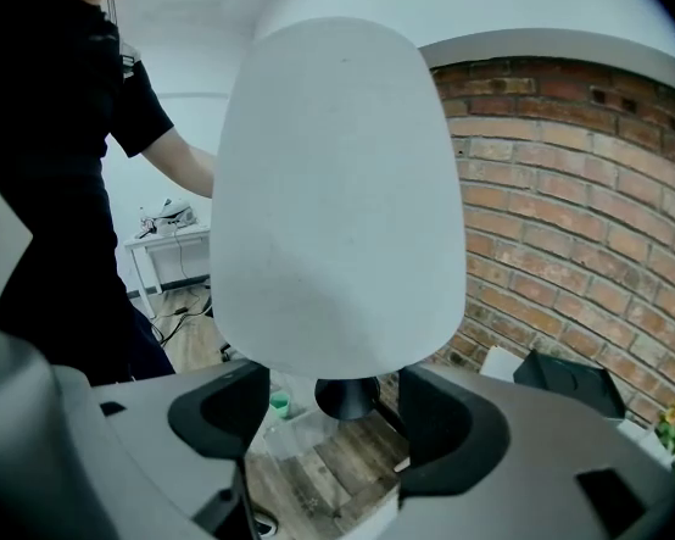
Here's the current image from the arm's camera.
Q1. Estimate the camera's range to the spot at pixel (473, 326). In centimetres, please.
A1. 45.0

Q2. I need to know if the spot at pixel (428, 193) is closer than 2 cm to the camera.
A2. no

Q3. how far away is the spot at pixel (419, 243) from the spot at pixel (473, 326)
In centimetres, please.
A3. 55.9

Q4. At what distance from the camera does the spot at pixel (392, 135) appear, in centimetres?
A4. 5.2

Q5. What's the distance from my viewpoint to the spot at pixel (189, 205), in centimetres?
A5. 144.8

Q6. How far do you reckon the spot at pixel (385, 156) is from the spot at pixel (189, 205), in centimetres?
A6. 208.8

